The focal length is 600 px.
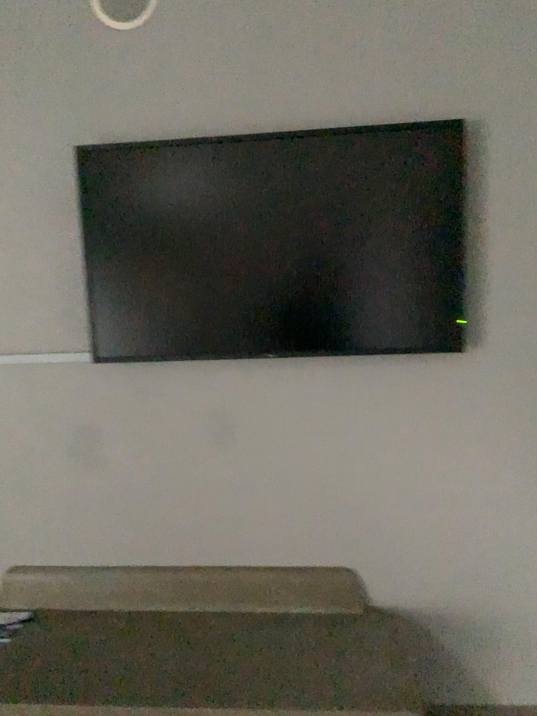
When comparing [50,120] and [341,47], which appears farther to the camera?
[50,120]

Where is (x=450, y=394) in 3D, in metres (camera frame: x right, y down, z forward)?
(0.62, 0.15, 2.04)

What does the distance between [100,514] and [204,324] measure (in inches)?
33.4

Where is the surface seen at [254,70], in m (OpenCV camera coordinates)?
(-0.04, -0.93, 1.97)

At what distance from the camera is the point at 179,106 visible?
6.62ft

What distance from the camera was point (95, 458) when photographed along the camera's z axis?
2.22m

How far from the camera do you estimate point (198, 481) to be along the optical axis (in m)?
2.18

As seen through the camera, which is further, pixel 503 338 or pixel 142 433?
pixel 142 433

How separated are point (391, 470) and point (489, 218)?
911 mm

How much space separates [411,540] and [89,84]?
1943mm

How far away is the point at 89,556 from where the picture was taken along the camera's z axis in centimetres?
226

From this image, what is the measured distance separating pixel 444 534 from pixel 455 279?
0.89 meters

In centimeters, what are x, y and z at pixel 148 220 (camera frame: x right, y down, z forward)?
(-40, -43, 200)

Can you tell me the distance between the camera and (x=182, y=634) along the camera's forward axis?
6.73 feet

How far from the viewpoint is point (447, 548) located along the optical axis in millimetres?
2102

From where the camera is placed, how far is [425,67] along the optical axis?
75.1 inches

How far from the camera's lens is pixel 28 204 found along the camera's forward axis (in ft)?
6.98

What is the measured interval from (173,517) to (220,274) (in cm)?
92

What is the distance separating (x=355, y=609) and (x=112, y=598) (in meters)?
0.90

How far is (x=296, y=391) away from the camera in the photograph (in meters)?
2.10
